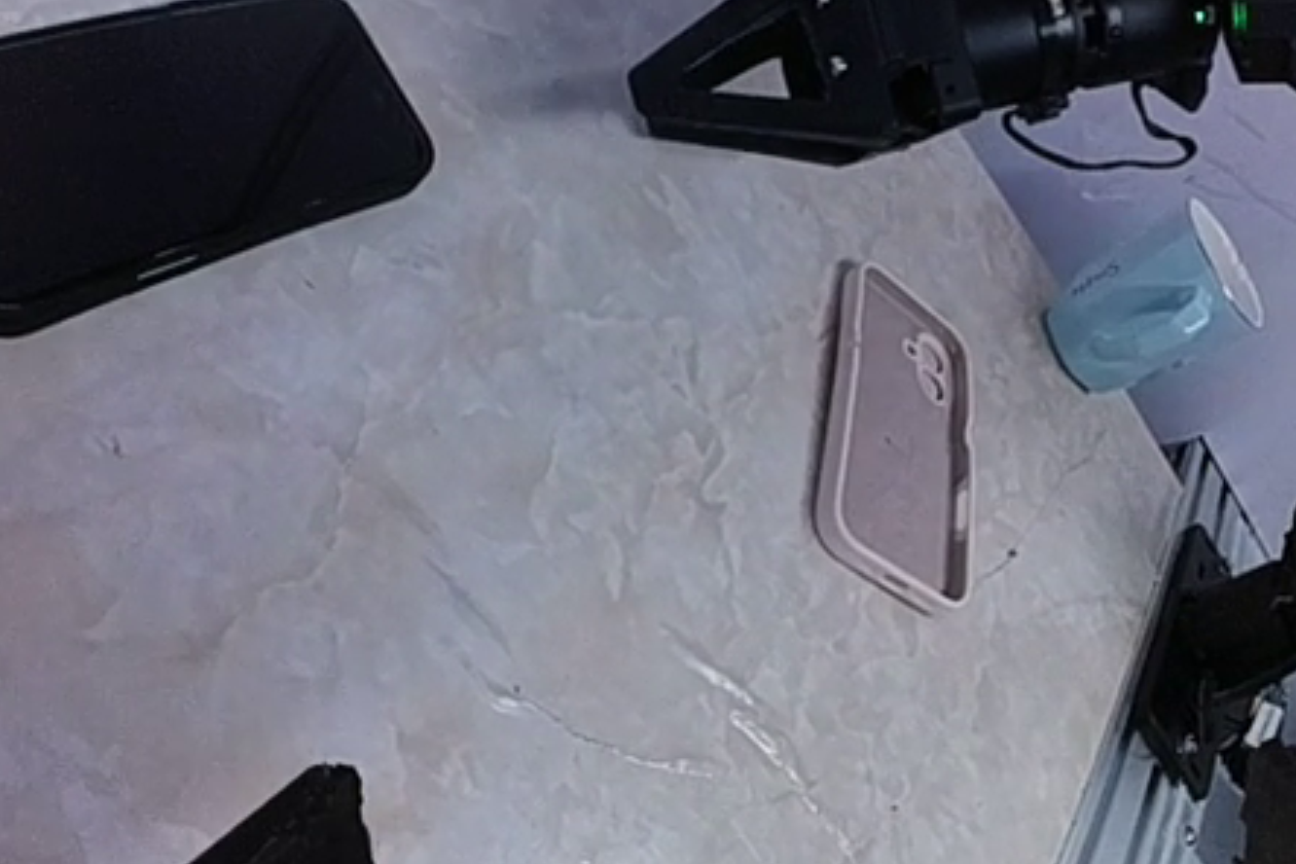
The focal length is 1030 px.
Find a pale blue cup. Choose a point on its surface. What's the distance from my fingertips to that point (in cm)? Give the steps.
Where the fingertips would meet: pixel (806, 827), depth: about 9.4 cm
Pale blue cup: pixel (1171, 299), depth: about 53.1 cm
Forward = object depth - fingertip depth = 53.1 - 9.4 = 43.7 cm
Right of the fingertips: about 20.2 cm
Down from the fingertips: about -6.0 cm
Distance = sqrt(forward^2 + right^2 + down^2) = sqrt(43.7^2 + 20.2^2 + (-6.0)^2) = 48.5 cm
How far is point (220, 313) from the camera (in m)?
0.229
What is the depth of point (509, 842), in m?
0.218
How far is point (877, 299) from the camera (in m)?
0.463
